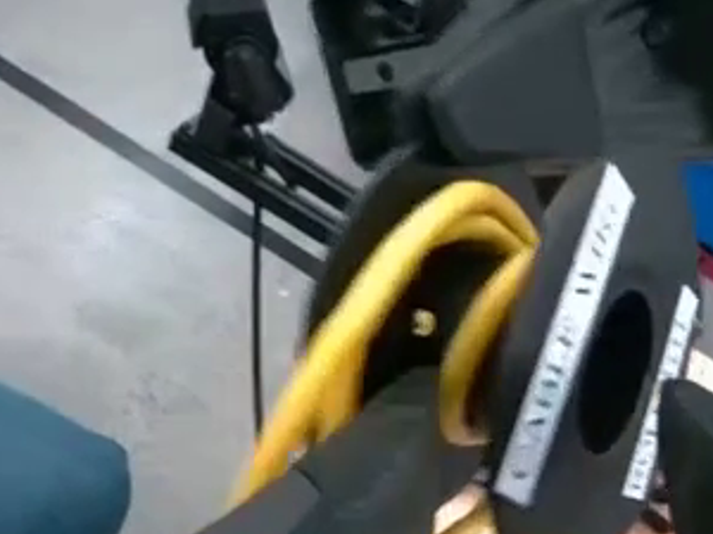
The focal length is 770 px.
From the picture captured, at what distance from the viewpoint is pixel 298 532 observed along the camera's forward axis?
0.06 meters

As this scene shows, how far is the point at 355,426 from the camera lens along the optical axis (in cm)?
8.6

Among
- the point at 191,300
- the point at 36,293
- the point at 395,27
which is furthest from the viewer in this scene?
the point at 191,300

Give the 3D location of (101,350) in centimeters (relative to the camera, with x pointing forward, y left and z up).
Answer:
(146.9, 44.9, -15.0)

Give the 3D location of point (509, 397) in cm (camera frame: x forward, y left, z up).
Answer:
(10.6, -2.2, -1.8)

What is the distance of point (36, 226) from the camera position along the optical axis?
1.64 meters

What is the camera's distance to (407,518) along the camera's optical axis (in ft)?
0.26

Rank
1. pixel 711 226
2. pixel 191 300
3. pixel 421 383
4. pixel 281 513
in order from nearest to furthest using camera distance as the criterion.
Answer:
pixel 281 513, pixel 421 383, pixel 191 300, pixel 711 226

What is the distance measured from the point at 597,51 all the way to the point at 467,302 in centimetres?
5.3

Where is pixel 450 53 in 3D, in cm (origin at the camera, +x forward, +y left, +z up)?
(12.0, -1.5, 3.4)

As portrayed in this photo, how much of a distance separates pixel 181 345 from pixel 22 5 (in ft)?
3.86

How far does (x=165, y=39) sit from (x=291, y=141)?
0.50 m

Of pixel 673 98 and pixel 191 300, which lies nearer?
pixel 673 98

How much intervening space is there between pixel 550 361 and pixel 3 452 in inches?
20.91

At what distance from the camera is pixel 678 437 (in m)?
0.09

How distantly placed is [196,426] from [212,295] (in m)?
0.33

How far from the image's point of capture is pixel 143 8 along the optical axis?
2405mm

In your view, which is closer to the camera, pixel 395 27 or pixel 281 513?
pixel 281 513

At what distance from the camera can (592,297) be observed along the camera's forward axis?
4.46 inches

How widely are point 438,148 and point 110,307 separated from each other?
1509mm

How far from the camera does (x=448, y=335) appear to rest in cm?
11.4

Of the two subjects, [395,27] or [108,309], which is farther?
[108,309]

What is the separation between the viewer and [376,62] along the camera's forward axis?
223 mm
